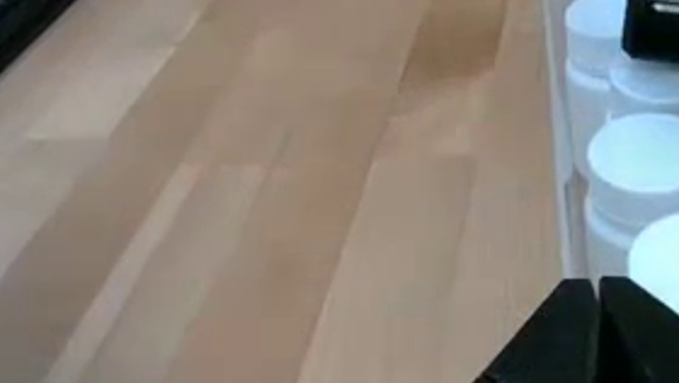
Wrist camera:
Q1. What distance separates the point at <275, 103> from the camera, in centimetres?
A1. 41.3

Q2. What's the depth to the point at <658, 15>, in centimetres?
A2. 22.5

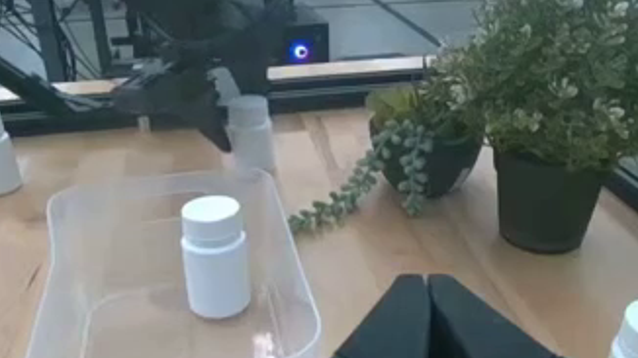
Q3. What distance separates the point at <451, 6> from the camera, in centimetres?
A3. 394.3

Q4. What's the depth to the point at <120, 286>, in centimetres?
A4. 43.8

